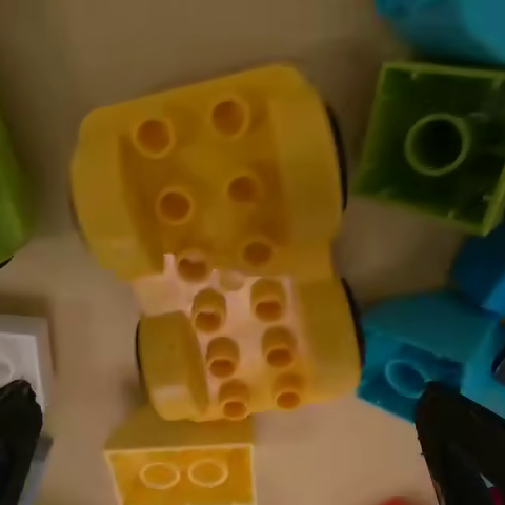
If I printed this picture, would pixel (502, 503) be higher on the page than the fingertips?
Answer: No.
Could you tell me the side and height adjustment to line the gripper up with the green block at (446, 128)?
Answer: 5.1 cm right and 5.8 cm up in the gripper's frame.
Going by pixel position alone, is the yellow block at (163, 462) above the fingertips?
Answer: No.
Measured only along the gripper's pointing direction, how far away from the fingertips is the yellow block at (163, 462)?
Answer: That'd be 2.2 cm.
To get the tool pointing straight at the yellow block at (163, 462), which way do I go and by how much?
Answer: 2.0 cm left and 4.8 cm down.
